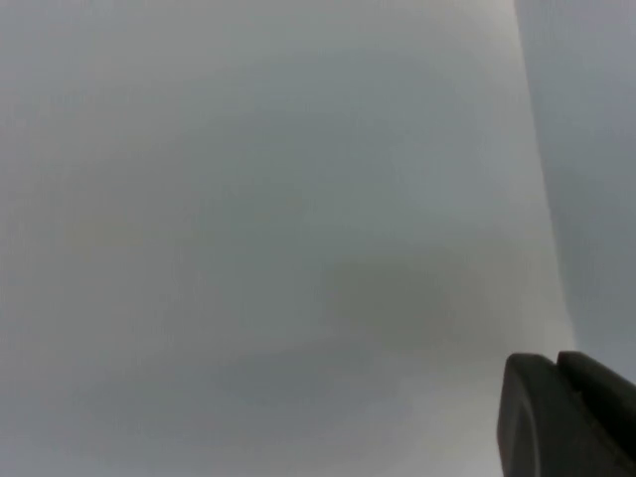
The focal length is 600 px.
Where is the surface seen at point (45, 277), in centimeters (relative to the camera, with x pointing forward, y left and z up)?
(20.9, 9.3, -1.1)

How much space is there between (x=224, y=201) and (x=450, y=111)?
0.093 metres

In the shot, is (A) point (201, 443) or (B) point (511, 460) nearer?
(B) point (511, 460)

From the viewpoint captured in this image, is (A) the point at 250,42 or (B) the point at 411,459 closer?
(B) the point at 411,459

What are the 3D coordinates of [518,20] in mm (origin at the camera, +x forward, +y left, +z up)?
(255, -86, 96)

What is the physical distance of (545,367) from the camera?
103 millimetres

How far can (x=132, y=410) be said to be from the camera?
0.188m

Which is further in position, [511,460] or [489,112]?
[489,112]

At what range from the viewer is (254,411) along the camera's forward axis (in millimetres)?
187

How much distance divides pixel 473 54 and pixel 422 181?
0.065m

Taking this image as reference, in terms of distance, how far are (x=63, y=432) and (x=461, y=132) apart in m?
0.172

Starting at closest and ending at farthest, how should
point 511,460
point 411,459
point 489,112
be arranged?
1. point 511,460
2. point 411,459
3. point 489,112

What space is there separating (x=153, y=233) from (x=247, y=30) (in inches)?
3.73

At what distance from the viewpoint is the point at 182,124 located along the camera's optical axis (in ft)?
0.753

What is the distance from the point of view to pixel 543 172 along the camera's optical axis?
22.6 cm

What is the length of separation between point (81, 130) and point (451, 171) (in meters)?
0.141

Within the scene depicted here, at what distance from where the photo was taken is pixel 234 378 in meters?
0.191

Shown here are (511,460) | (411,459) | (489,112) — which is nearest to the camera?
(511,460)

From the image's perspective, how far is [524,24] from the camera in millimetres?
254

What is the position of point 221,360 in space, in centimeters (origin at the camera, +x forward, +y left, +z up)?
(19.3, 3.0, -3.7)

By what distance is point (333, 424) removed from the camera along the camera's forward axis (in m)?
0.186

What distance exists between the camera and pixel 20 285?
208 millimetres

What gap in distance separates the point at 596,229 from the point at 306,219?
0.340 feet
